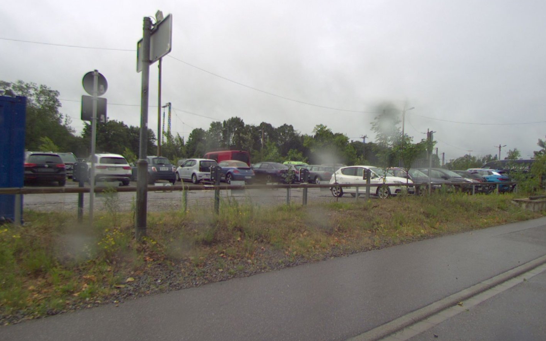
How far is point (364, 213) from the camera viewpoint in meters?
9.11

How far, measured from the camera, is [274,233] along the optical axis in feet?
23.2

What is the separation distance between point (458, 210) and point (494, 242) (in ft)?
13.1

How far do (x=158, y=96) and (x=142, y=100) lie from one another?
20328 millimetres

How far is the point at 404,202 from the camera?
35.6 ft

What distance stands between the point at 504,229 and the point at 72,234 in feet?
31.2

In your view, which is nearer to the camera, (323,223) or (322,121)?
(323,223)

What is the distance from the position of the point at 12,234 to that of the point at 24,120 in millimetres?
2407

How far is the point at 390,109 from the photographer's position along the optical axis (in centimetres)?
1235

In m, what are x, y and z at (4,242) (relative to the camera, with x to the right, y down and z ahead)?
(-3.17, 0.82, 4.52)

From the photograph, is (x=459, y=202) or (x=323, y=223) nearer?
(x=323, y=223)

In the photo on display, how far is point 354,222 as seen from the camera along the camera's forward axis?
27.3 ft

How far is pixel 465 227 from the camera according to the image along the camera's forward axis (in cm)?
956

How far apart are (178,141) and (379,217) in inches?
754

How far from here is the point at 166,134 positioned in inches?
981

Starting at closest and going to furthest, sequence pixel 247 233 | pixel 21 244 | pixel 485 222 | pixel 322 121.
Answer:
pixel 21 244, pixel 247 233, pixel 322 121, pixel 485 222

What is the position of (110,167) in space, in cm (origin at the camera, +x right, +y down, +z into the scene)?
(-777, -10, 1840)

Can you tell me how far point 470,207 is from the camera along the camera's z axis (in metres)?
12.5

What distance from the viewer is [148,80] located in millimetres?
5864

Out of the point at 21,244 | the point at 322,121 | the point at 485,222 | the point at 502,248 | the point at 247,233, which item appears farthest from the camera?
the point at 485,222

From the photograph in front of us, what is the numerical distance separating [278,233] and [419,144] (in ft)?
23.7

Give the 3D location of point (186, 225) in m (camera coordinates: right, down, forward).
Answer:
(-1.42, 0.88, 6.32)
